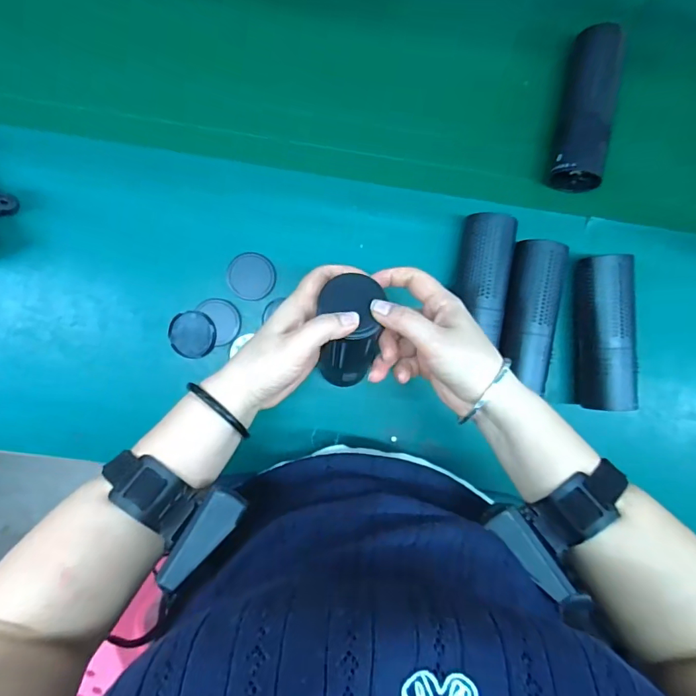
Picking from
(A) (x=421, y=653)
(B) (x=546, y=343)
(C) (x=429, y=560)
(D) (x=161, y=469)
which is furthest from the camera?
(B) (x=546, y=343)

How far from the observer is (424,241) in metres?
0.542

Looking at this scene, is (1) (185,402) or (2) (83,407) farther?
(2) (83,407)

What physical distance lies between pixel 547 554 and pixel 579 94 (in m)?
0.473

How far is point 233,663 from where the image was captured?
15.7 cm

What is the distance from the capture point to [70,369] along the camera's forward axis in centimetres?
49.8

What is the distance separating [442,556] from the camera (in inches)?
10.95

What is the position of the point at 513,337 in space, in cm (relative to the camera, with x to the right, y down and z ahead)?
(17.3, -1.1, 48.6)

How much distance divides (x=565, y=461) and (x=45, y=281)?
0.535 meters

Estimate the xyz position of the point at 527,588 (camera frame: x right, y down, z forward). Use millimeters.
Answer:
(117, 156, 300)

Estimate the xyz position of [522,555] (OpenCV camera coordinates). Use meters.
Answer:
(0.118, 0.140, 0.312)

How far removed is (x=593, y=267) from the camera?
48.4 cm

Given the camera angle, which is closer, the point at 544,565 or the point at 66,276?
the point at 544,565

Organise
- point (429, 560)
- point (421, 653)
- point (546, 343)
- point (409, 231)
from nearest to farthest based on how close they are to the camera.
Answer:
point (421, 653), point (429, 560), point (546, 343), point (409, 231)

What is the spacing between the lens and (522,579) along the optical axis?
303 mm

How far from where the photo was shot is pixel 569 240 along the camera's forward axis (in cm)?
53.1

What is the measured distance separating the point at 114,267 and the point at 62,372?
12.7cm

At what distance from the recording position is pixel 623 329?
47.8cm

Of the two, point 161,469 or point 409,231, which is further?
point 409,231

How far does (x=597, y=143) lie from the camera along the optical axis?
0.488m

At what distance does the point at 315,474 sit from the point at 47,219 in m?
0.419

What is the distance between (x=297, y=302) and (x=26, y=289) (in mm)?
341

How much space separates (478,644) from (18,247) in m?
0.566
